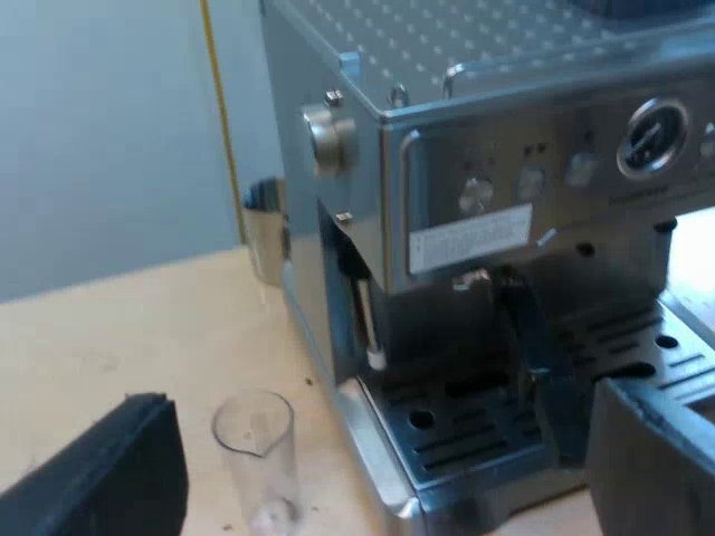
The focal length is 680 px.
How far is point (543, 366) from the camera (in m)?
0.344
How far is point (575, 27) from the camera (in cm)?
37.1
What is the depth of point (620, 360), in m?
0.543
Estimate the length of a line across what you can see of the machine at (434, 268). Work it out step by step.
Real size ≈ 33.9 cm
Edges: (284, 268), (666, 268)
Size in pixels = 666 - 284 = 382 px
